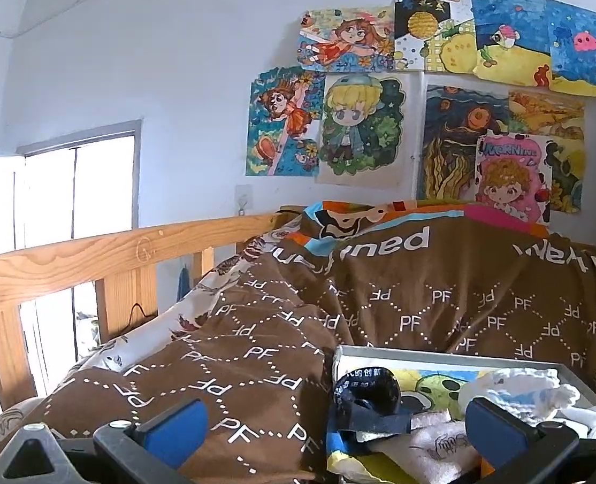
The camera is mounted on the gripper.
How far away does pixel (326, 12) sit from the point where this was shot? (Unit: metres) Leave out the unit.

1.23

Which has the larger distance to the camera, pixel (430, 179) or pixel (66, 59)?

pixel (66, 59)

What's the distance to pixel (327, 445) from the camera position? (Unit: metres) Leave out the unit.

0.31

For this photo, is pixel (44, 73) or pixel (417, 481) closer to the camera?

pixel (417, 481)

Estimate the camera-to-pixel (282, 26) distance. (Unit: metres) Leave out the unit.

1.28

